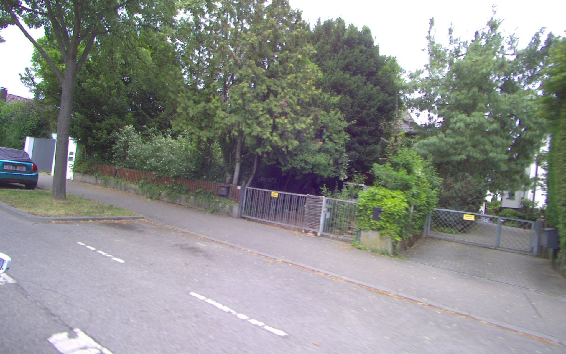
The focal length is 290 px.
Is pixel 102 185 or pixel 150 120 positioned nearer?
pixel 102 185

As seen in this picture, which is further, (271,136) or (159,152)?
(159,152)

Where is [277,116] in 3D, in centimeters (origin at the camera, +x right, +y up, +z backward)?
(-23, 209, -929)

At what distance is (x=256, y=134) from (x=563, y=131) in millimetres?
7144

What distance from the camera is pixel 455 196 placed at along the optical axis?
13.6 metres

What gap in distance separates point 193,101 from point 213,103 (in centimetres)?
121

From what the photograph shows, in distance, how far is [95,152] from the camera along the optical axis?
1480 cm

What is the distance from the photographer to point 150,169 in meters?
13.1

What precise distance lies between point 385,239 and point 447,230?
8.16 meters

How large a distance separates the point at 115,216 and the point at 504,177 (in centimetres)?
1732

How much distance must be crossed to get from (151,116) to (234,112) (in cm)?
1025

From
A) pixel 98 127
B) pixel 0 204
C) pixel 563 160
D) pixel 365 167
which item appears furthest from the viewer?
pixel 365 167

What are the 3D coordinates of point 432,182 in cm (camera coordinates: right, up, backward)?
(648, 9, -1276)

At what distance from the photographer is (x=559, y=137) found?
6.51 metres

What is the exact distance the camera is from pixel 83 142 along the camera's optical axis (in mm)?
14752

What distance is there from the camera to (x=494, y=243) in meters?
12.2

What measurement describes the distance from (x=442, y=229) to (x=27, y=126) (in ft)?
83.9

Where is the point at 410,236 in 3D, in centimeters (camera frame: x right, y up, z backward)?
(388, -153, -895)

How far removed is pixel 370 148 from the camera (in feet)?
49.3

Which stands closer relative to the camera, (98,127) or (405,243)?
(405,243)

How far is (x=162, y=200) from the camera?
12.3 metres

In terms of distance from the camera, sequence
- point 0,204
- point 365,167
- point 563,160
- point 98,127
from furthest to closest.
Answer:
point 365,167, point 98,127, point 0,204, point 563,160

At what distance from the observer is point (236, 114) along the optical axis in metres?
8.90
